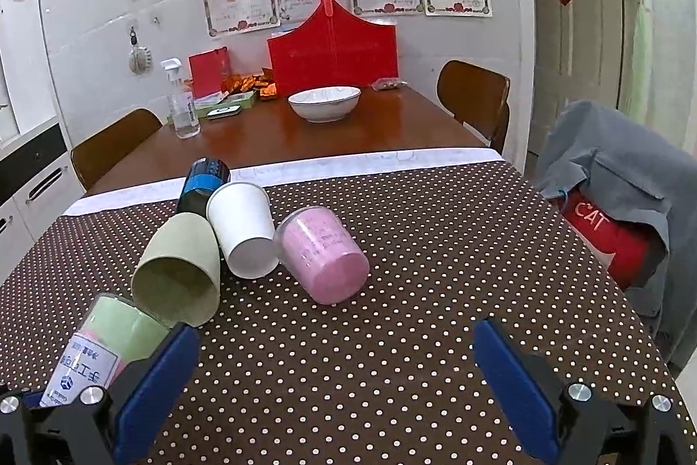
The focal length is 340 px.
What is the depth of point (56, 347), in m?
0.253
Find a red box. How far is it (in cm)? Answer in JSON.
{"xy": [209, 69], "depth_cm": 103.0}
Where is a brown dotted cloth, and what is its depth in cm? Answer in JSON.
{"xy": [328, 442], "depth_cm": 18.6}
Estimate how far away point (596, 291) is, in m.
0.247
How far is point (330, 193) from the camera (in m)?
0.454
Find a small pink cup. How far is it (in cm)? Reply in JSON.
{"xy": [316, 248], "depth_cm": 27.0}
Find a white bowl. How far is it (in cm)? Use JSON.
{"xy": [328, 103], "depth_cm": 68.9}
